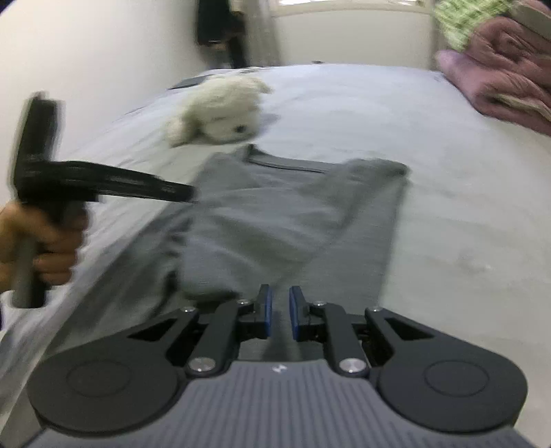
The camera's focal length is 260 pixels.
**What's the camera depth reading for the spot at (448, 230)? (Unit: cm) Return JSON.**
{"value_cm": 20.7}

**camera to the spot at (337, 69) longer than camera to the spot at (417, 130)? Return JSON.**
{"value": true}

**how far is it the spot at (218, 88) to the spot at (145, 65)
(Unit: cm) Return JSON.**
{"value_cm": 168.9}

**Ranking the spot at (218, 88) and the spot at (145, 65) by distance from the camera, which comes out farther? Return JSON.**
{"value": "spot at (145, 65)"}

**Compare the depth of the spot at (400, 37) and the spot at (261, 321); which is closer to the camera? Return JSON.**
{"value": "spot at (261, 321)"}

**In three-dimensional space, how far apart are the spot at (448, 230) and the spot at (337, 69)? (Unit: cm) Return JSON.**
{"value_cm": 98.0}

